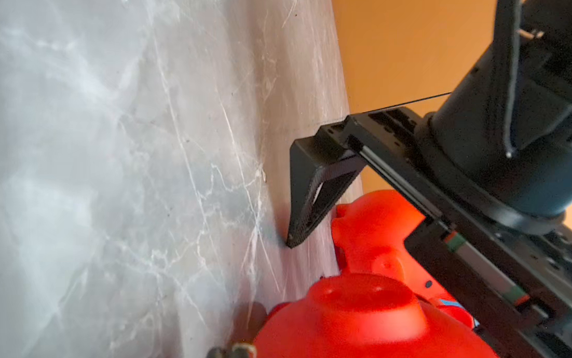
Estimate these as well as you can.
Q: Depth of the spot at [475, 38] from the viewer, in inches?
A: 26.0
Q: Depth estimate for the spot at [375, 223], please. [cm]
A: 34.8
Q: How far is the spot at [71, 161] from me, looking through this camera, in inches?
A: 3.4
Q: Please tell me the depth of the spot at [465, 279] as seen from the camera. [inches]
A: 5.8
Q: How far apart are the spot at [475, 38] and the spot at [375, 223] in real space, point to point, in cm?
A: 47.5
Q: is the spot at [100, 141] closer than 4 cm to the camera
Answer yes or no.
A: No
